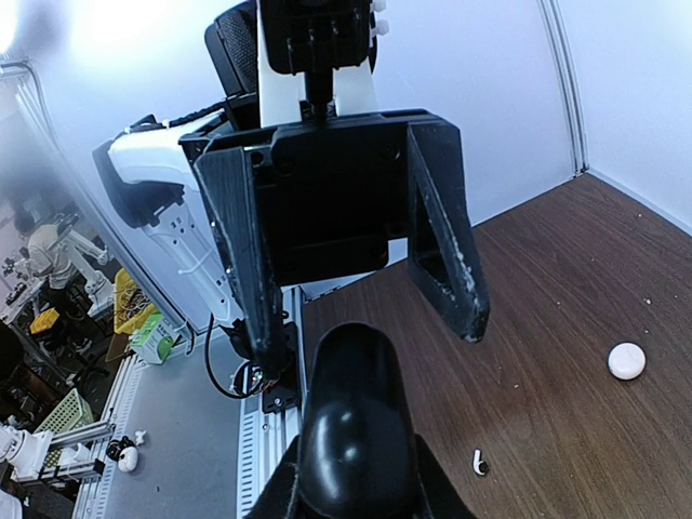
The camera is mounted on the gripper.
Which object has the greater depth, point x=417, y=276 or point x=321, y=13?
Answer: Point x=417, y=276
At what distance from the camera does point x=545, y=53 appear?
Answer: Around 60.8 cm
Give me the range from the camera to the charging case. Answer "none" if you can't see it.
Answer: Around 34.6 cm
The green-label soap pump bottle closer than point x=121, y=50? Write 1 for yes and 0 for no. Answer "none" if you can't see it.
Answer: none
